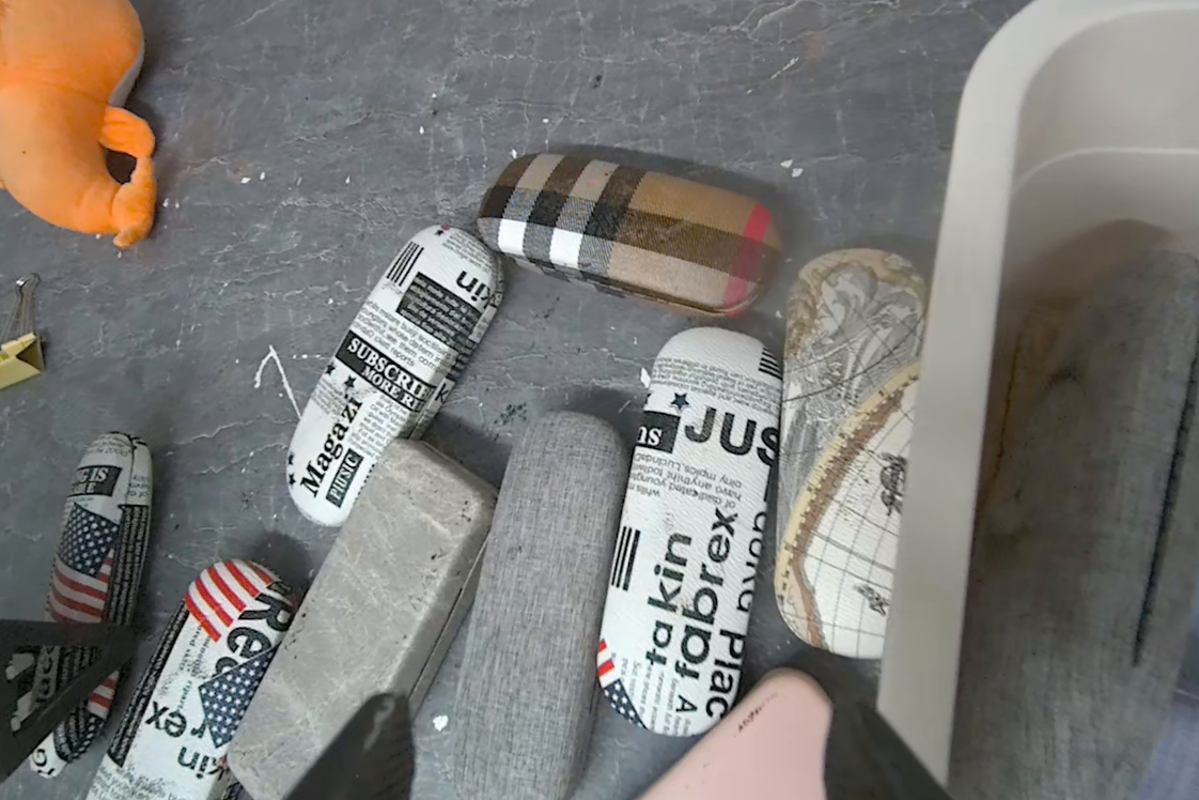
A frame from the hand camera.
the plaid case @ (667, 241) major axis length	6.1 inches
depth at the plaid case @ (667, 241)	13.5 inches
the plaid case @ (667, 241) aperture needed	2.4 inches
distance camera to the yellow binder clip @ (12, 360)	19.2 inches
